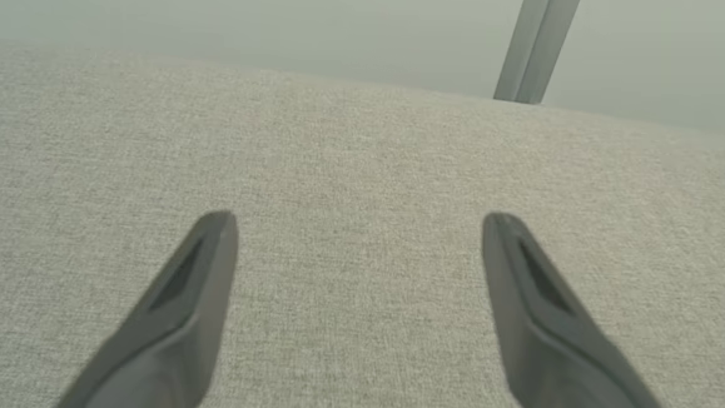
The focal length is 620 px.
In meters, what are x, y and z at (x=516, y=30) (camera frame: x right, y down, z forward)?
(0.185, -0.207, 0.738)

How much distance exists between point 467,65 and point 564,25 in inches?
4.79

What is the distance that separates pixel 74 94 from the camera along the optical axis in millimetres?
338

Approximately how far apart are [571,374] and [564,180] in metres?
0.285

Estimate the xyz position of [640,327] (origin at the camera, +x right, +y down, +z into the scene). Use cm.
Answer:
(11.7, 5.2, 26.1)

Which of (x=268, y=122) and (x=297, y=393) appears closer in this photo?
(x=297, y=393)

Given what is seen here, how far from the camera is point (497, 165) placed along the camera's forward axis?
0.351 metres

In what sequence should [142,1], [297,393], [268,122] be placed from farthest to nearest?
[142,1] → [268,122] → [297,393]

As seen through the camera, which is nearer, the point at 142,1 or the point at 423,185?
the point at 423,185

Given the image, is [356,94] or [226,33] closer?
[356,94]

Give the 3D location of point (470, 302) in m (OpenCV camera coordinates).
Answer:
(0.045, 0.041, 0.255)

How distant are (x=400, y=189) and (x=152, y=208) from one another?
121mm

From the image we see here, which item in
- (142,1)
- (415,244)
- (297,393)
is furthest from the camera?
(142,1)

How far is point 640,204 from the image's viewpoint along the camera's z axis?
0.343 m

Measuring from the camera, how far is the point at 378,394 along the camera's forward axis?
0.211m

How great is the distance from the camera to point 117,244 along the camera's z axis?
0.804 ft

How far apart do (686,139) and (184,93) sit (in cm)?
34.1

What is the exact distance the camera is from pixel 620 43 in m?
0.765

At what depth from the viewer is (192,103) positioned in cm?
35.0

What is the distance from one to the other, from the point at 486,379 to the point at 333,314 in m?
0.061

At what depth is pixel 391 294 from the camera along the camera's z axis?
25.0 cm

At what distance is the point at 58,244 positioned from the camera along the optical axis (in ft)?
0.785

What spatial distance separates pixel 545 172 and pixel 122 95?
0.246 meters
